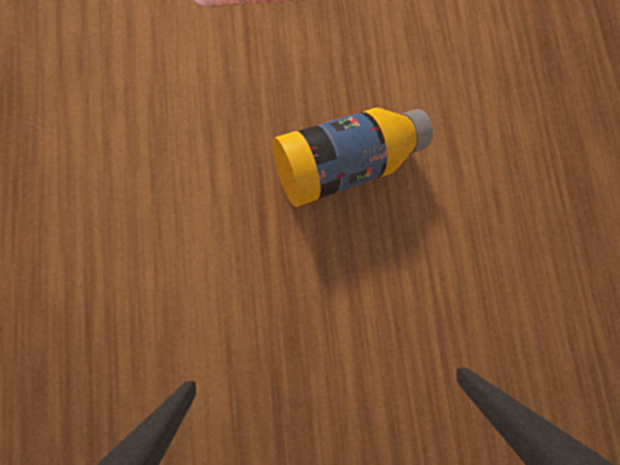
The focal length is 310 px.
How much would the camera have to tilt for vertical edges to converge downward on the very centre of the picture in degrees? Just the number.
13
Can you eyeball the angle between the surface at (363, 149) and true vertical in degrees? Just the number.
71
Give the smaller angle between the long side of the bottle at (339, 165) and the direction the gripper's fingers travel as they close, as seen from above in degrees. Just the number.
20
